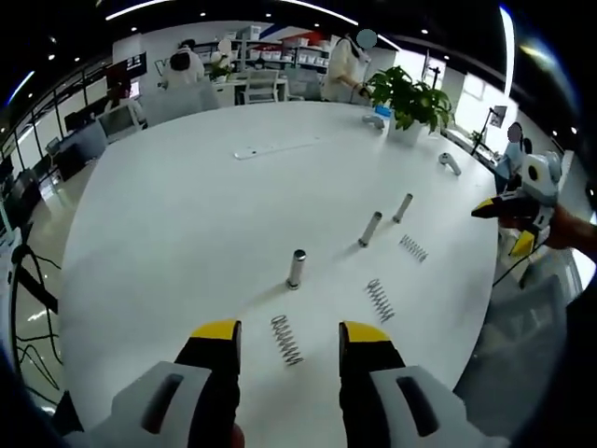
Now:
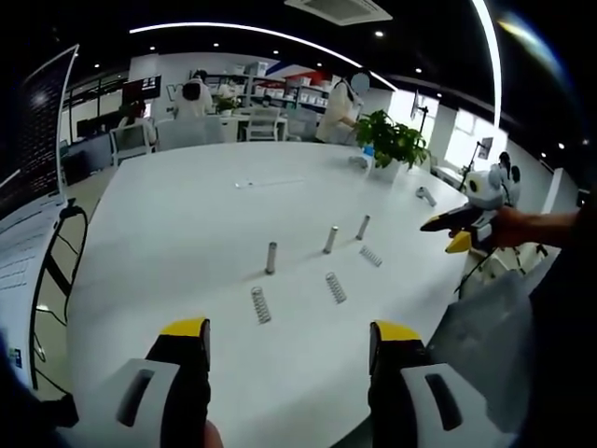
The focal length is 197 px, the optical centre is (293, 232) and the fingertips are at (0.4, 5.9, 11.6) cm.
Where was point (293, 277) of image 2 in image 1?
[324, 286]
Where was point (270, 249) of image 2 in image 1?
[295, 259]
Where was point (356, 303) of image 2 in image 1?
[404, 318]
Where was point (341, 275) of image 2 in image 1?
[385, 279]
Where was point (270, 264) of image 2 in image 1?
[295, 277]
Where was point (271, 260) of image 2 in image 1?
[297, 274]
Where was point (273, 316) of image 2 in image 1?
[304, 351]
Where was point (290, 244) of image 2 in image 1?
[316, 236]
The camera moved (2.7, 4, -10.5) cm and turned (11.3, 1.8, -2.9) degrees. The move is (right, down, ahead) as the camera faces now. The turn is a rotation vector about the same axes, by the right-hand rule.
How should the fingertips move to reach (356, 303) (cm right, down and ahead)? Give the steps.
Match in image 1: (404, 318)
Lens distortion: too large to triangulate
Depth by eye ≈ 28.5 cm
Right of the camera ≈ 9.9 cm
Down from the camera ≈ 11.2 cm
Offset = (right, down, depth) - fingertips = (9.9, 11.2, 28.5) - (0.4, 5.9, 11.6) = (9.5, 5.3, 16.9) cm
Would closing now pinch that exact spot? no
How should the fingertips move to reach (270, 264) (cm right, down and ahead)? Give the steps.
Match in image 1: (295, 277)
Lens distortion: small
With the camera's turn undone = (295, 277) rotated by (-11.3, -1.8, 2.9) degrees = (285, 320)
Disparity in y = 320 - 264 = 56 px
Pixels from centre = 320 - 232 = 88 px
Depth = (focal length · move down - pixels from centre · move ahead) / disparity = (197 · 4 - 88 · (-10.5)) / 56 = (788 - (-924)) / 56 = 1712 / 56 = 30.6 cm
Right of the camera = (x - centre x) · depth / focal length = (270 - 293) · 30.6 / 197 = -3.6 cm
Down from the camera = (y - centre y) · depth / focal length = (264 - 232) · 30.6 / 197 = 5.0 cm
Offset = (right, down, depth) - fingertips = (-3.6, 5.0, 30.6) - (0.4, 5.9, 11.6) = (-4.0, -0.9, 19.0) cm
Would closing now pinch that exact spot? no
